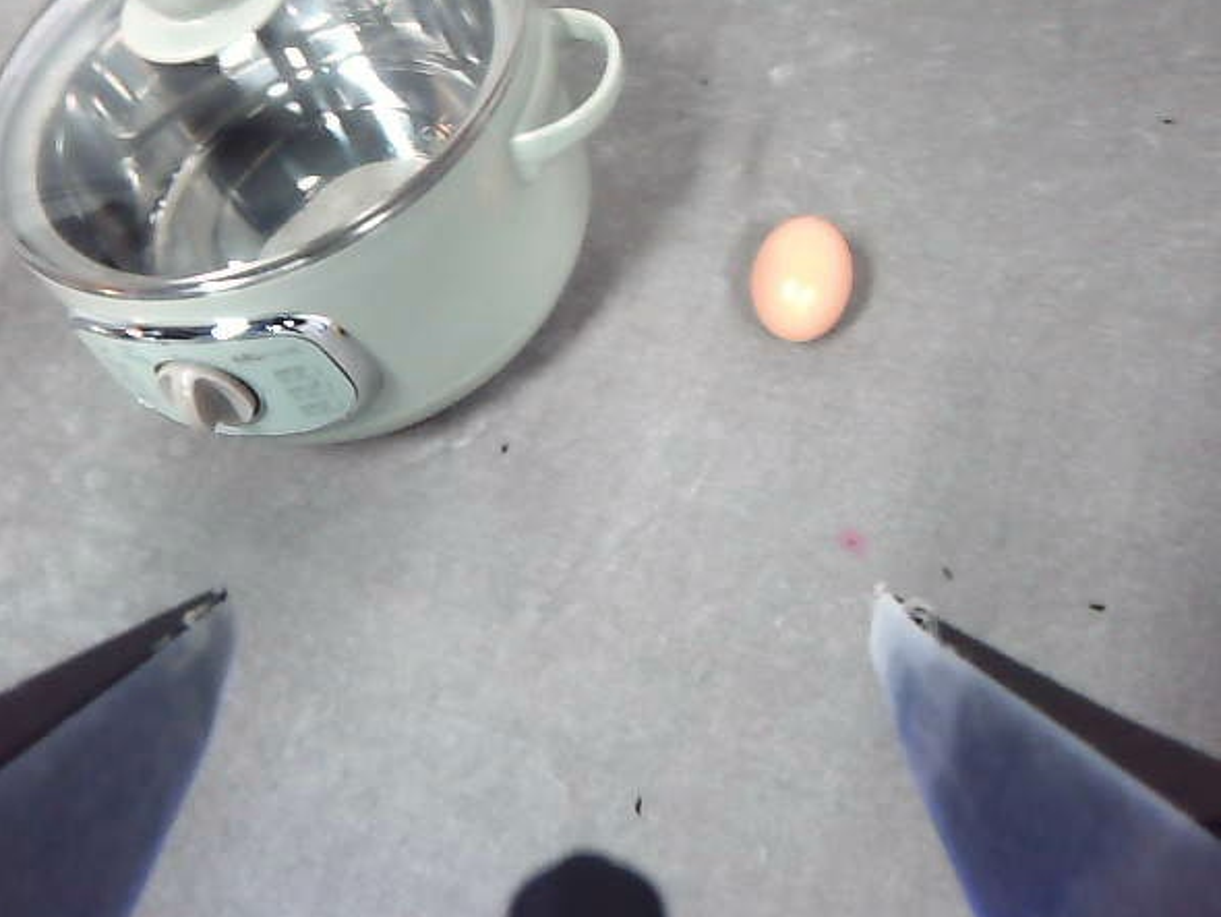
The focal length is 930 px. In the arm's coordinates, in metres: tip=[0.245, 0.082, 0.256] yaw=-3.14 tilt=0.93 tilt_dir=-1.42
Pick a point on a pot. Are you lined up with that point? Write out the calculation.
Pot: pixel (342, 251)
Spot straight below the gripper: (690, 851)
Offset right in the image ≈ -0.104 m
Offset up in the image ≈ 0.176 m
Image right, in the arm's axes = (cos(yaw), sin(yaw)) = (cos(-3.14), sin(-3.14)) = (-1.000, -0.002)
Image up, in the arm's axes = (-sin(yaw), cos(yaw)) = (0.002, -1.000)
Move = offset right * image right + offset up * image up = -0.104 * (-1.000, -0.002) + 0.176 * (0.002, -1.000) = (0.104, -0.176) m
New position = tip + move = (0.245, 0.082) + (0.104, -0.176) = (0.349, -0.094) m
Distance to move = sqrt(0.104^2 + (-0.176)^2) = 0.204 m
Lined up (within 0.02 m)? 0.204 >= 0.02, so no
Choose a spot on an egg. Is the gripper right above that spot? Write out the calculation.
Egg: pixel (801, 278)
Spot straight below the gripper: (690, 851)
Offset right in the image ≈ 0.061 m
Offset up in the image ≈ 0.217 m
Image right, in the arm's axes = (cos(yaw), sin(yaw)) = (cos(-3.14), sin(-3.14)) = (-1.000, -0.002)
Image up, in the arm's axes = (-sin(yaw), cos(yaw)) = (0.002, -1.000)
Move = offset right * image right + offset up * image up = 0.061 * (-1.000, -0.002) + 0.217 * (0.002, -1.000) = (-0.061, -0.217) m
New position = tip + move = (0.245, 0.082) + (-0.061, -0.217) = (0.184, -0.135) m
Distance to move = sqrt((-0.061)^2 + (-0.217)^2) = 0.225 m
Lined up (within 0.02 m)? 0.225 >= 0.02, so no
